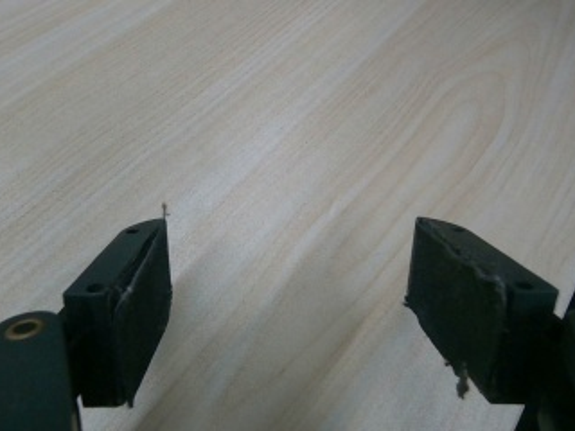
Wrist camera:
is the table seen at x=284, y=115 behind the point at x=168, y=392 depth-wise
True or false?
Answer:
True
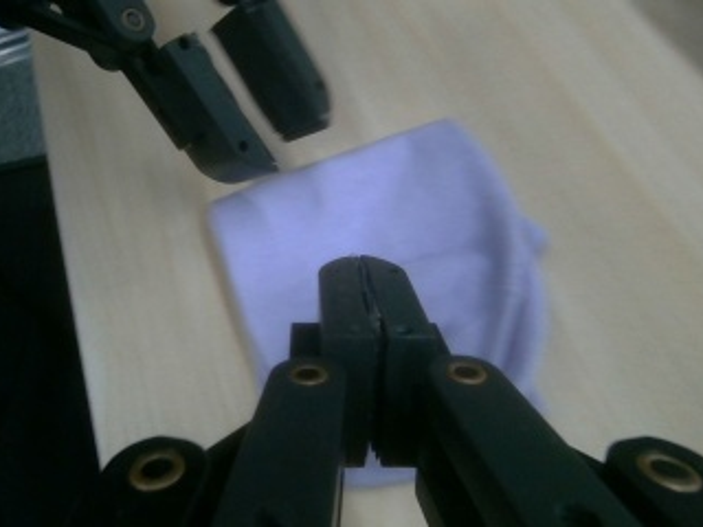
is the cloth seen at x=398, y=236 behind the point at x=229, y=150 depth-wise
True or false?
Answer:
True
